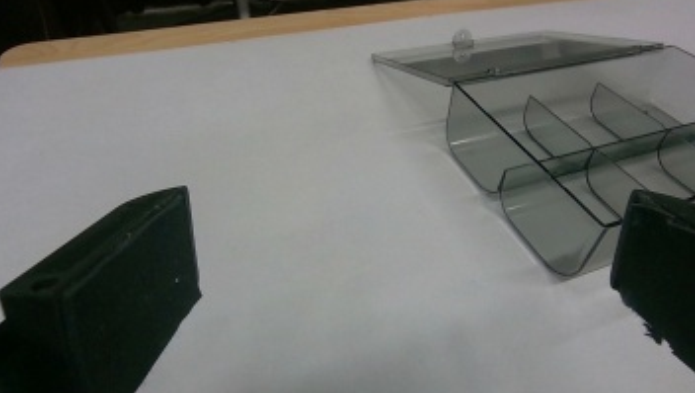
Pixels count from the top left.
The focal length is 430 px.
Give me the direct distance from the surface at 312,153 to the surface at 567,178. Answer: about 153 mm
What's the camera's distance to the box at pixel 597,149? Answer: about 235 mm
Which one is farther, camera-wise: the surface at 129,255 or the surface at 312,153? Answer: the surface at 312,153
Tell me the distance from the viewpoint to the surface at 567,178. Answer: about 245 mm
